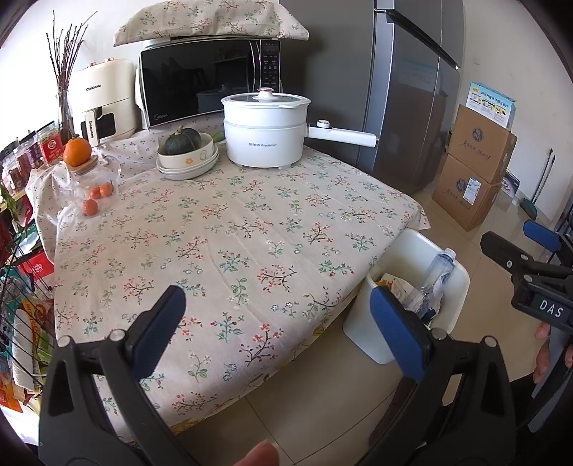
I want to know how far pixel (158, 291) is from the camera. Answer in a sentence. Pixel (158, 291) sits 27.6 cm from the camera.
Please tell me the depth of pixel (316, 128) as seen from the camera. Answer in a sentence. Seen from the camera, pixel (316, 128) lies at a depth of 54.1 cm.
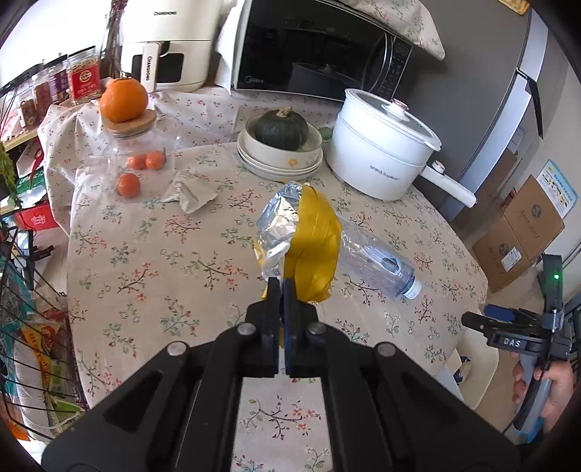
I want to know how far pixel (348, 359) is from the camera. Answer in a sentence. Pixel (348, 359) sits 6.2 cm from the camera.
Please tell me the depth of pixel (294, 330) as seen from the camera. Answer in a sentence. Seen from the camera, pixel (294, 330) lies at a depth of 8.0 cm.
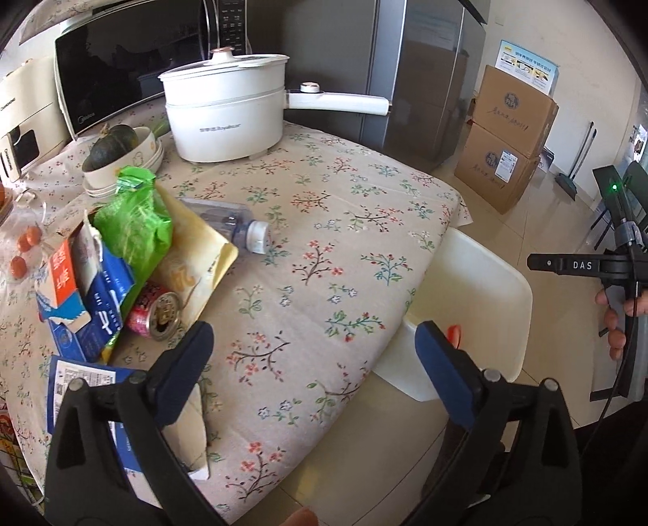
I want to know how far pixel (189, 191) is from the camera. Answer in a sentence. Pixel (189, 191) sits 34.0 cm from the camera.
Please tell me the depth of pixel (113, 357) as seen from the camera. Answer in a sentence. Seen from the camera, pixel (113, 357) lies at a depth of 17.1 cm.
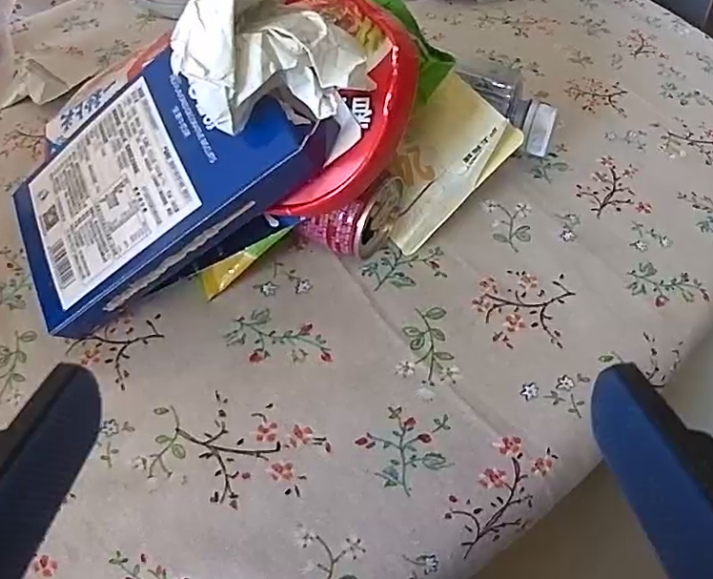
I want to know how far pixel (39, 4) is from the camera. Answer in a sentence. Pixel (39, 4) sits 52.6 cm from the camera.
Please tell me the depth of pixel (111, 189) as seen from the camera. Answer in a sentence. Seen from the camera, pixel (111, 189) lies at a depth of 25.5 cm.
